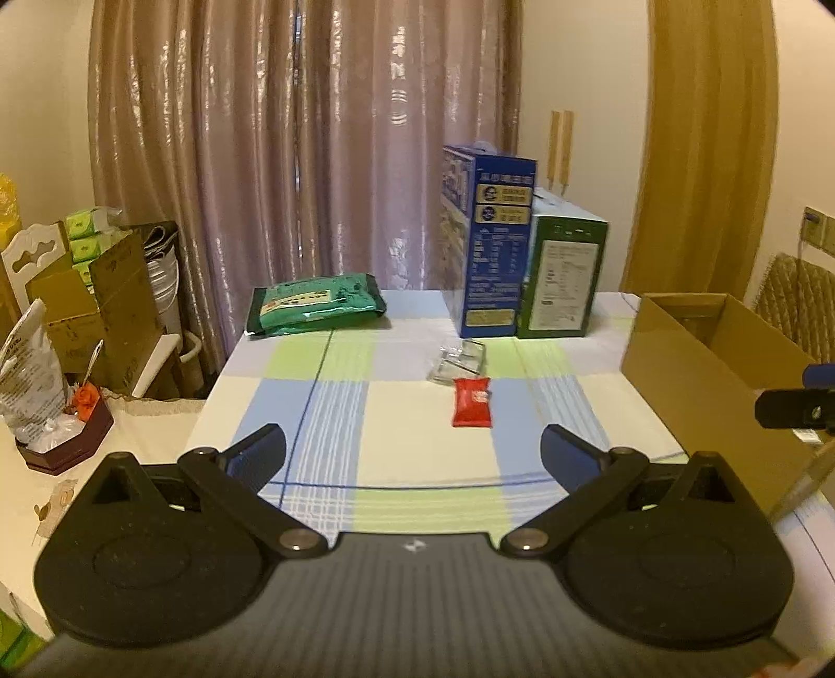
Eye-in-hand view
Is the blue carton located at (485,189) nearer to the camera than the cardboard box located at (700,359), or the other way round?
the cardboard box
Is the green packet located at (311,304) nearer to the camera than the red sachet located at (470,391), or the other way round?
the red sachet
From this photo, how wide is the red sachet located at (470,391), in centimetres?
4.0 centimetres
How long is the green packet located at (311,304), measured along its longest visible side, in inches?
8.7 inches
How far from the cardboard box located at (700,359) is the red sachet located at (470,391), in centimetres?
28.4 centimetres
